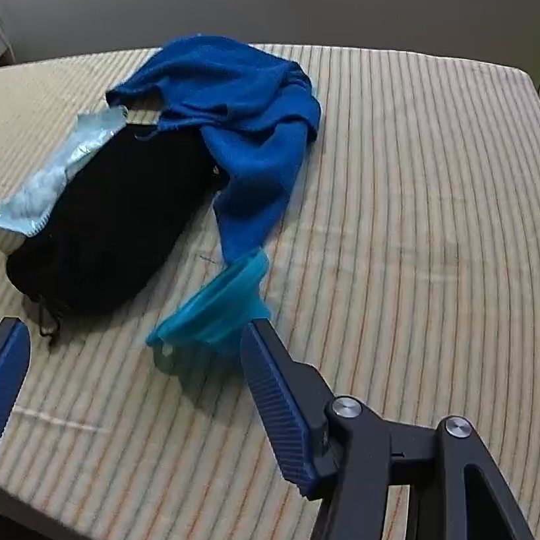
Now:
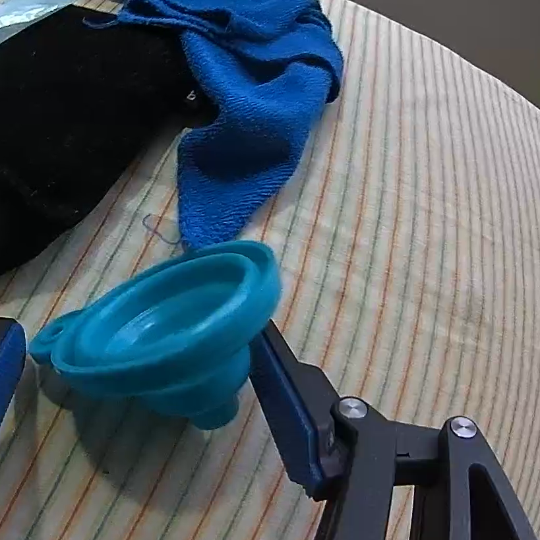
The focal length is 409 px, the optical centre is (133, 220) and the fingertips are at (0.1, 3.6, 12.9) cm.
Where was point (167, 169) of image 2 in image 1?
[210, 221]
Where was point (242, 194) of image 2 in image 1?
[257, 223]
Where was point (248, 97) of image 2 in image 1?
[249, 161]
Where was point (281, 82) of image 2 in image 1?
[271, 142]
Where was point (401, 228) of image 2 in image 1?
[379, 214]
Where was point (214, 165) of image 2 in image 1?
[237, 211]
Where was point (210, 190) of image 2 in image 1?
[237, 227]
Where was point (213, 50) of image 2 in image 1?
[222, 134]
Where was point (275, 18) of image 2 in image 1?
[263, 92]
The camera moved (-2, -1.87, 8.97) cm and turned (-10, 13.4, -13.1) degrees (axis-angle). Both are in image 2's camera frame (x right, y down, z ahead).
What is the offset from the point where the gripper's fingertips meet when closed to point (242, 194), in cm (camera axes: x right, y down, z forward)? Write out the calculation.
Match in image 1: (257, 223)
Lens distortion: small
With the camera's turn undone = (257, 223) rotated by (10, -13.4, 13.1) degrees = (163, 169)
Disparity in x = 163 - 242 = -79 px
Pixels from centre = 163 - 133 = 30 px
Depth = (focal length × move right - pixels from centre × move ahead) / disparity = (409 × (-2) - 30 × 8.97) / (-79) = (-818 - 269.1) / (-79) = -1087.1 / (-79) = 13.8 cm
Right of the camera = (x - centre x) × depth / focal length = (242 - 133) × 13.8 / 409 = 3.7 cm
Down from the camera = (y - centre y) × depth / focal length = (194 - 220) × 13.8 / 409 = -0.9 cm
From the fingertips = (right, down, depth) - fingertips = (3.7, -0.9, 13.8) - (0.1, 3.6, 12.9) = (3.6, -4.5, 0.9) cm
Would the fingertips close on that exact spot? no
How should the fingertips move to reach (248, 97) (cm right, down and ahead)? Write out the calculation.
Match in image 1: (249, 161)
Lens distortion: small
With the camera's turn undone = (249, 161) rotated by (10, -13.4, 13.1) degrees = (172, 107)
Disparity in x = 172 - 248 = -76 px
Pixels from centre = 172 - 133 = 39 px
Depth = (focal length × move right - pixels from centre × move ahead) / disparity = (409 × (-2) - 39 × 8.97) / (-76) = (-818 - 349.83) / (-76) = -1167.83 / (-76) = 15.4 cm
Right of the camera ≈ 4.6 cm
Down from the camera ≈ -4.9 cm
From the fingertips = (right, down, depth) - fingertips = (4.6, -4.9, 15.4) - (0.1, 3.6, 12.9) = (4.5, -8.5, 2.5) cm
Would the fingertips close on that exact spot? no
